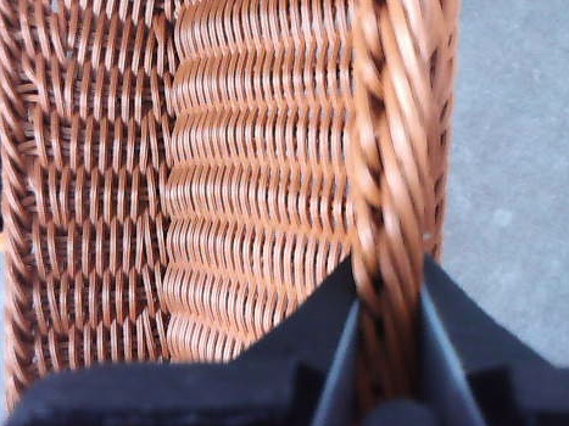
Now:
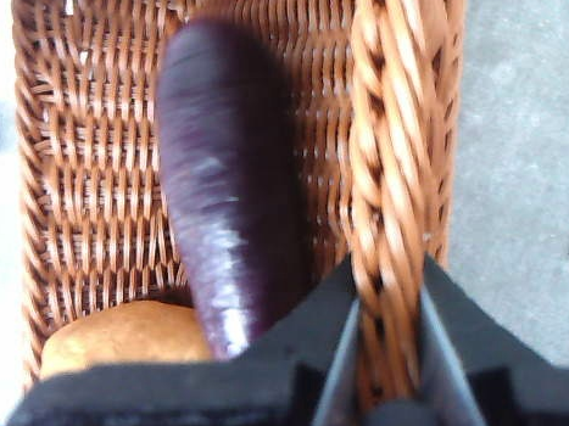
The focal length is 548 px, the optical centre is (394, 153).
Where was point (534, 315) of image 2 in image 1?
hidden
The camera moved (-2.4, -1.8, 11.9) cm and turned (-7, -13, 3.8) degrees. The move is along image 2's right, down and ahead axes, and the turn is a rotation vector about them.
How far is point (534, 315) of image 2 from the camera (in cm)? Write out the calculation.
Match in image 1: hidden, so can't triangulate
Estimated depth ≈ 23.1 cm
